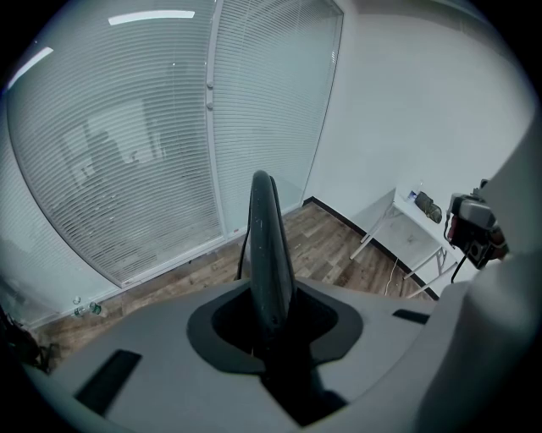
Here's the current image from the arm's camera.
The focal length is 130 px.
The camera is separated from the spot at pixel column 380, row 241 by 1.37 m.
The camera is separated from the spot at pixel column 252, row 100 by 0.61 m.
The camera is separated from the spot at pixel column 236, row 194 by 0.99 m.
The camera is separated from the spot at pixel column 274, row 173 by 1.12 m.
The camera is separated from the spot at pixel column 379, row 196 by 1.18 m.
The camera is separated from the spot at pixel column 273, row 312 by 0.07 m.
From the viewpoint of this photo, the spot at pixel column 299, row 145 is 1.11 m away.
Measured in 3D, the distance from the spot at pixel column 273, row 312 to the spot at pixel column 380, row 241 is 1.94 m.
